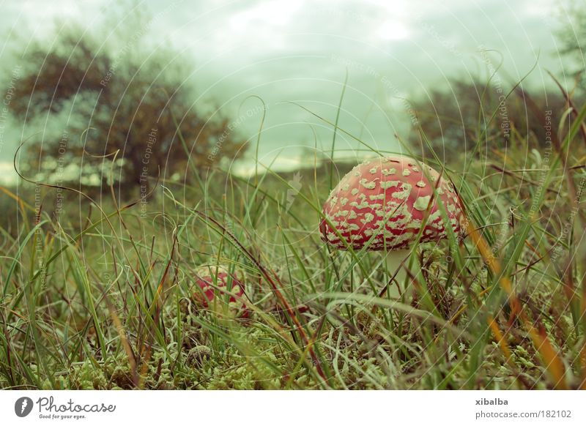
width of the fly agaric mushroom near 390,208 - 8.8cm
